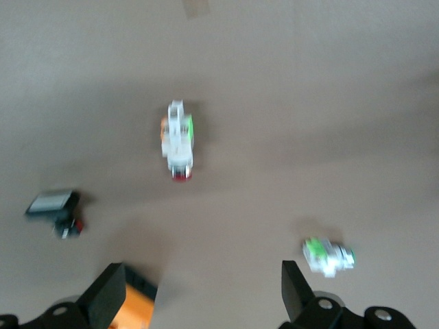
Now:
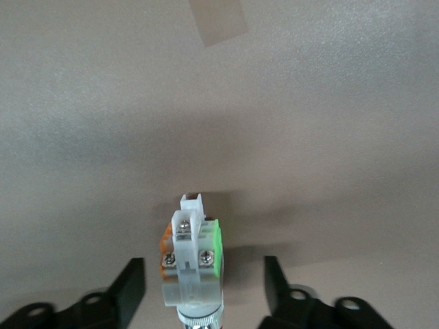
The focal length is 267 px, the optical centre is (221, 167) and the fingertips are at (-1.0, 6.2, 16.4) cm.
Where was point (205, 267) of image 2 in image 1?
[184, 135]
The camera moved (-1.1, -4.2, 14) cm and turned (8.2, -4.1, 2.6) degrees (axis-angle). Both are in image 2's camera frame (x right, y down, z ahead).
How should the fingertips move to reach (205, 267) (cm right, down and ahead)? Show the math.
Match in image 1: (184, 135)
Lens distortion: small
With the camera's turn undone = (184, 135) rotated by (-8.2, 4.1, -2.6) degrees = (203, 175)
Parallax in y = 175 − 267 = -92 px
Pixels from centre = 175 − 167 = 8 px
Depth = (focal length × move down − pixels from centre × move ahead) / parallax = (267 × (-4.2) − 8 × 14) / (-92) = (-1121.4 − 112) / (-92) = -1233.4 / (-92) = 13.4 cm
Right of the camera = (x − centre x) × depth / focal length = (205 − 221) × 13.4 / 267 = -0.8 cm
Down from the camera = (y − centre y) × depth / focal length = (267 − 167) × 13.4 / 267 = 5.0 cm
Offset = (right, down, depth) − fingertips = (-0.8, 5.0, 13.4) − (-1.0, 6.2, 16.4) = (0.2, -1.2, -3.0) cm
If I closed now, would that point be between the fingertips? maybe
